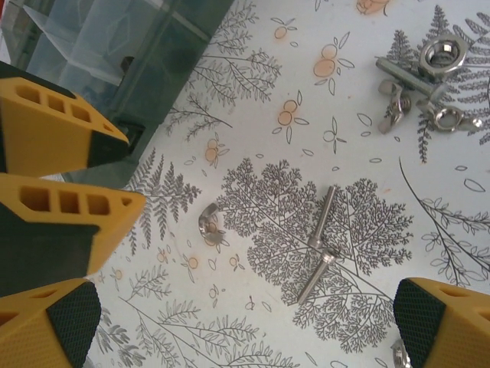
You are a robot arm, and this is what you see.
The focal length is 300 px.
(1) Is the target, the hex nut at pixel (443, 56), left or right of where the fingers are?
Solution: right
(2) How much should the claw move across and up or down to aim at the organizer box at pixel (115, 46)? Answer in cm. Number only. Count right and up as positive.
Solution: -10.6, 6.4
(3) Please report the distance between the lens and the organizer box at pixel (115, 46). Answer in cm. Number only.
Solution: 24.4
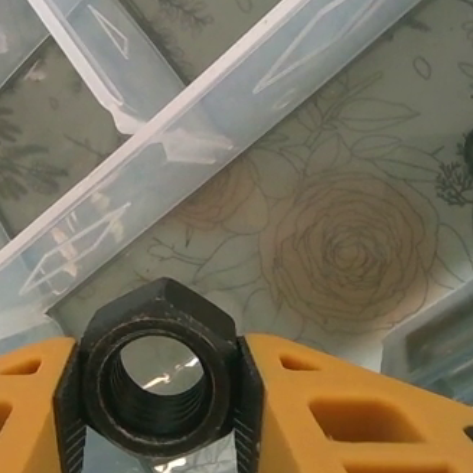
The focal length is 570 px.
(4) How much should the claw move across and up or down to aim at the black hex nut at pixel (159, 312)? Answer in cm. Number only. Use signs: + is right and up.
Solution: 0.0, 1.4
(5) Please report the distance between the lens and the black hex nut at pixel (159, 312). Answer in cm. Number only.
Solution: 8.4
